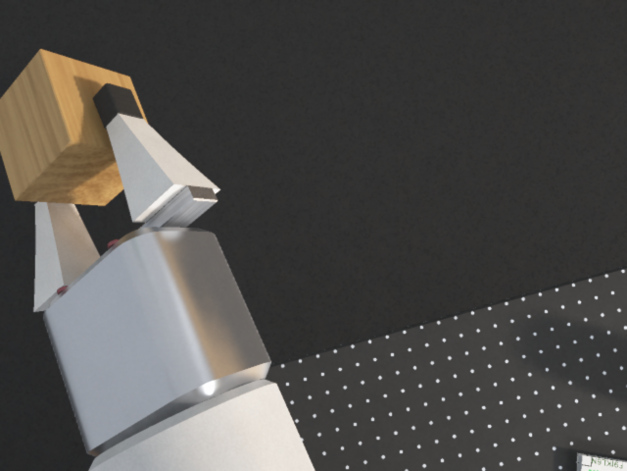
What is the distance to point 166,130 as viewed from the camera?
1.254 metres

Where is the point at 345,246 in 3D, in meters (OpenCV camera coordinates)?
(0.073, 0.026, 1.208)

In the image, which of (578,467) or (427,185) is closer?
(578,467)

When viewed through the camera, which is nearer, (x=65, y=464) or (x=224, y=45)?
(x=65, y=464)

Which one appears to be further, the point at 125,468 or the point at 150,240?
the point at 150,240

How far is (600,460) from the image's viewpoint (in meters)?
0.544

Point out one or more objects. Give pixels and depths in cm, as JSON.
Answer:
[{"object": "block", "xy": [59, 132], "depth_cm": 19.3}]

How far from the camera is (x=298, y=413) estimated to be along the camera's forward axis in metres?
0.561

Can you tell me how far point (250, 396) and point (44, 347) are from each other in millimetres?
1167

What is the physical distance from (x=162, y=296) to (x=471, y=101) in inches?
48.37

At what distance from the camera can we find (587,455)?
55.4cm

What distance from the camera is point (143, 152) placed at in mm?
187

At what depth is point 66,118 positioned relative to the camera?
19.3 cm

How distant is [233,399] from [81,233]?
0.363ft

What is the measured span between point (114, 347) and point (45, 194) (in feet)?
0.259

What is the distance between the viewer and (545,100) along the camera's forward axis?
127.0 centimetres

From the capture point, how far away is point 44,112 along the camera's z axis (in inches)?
7.78

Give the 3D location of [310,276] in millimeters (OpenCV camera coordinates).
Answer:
(-8, 92, 1196)
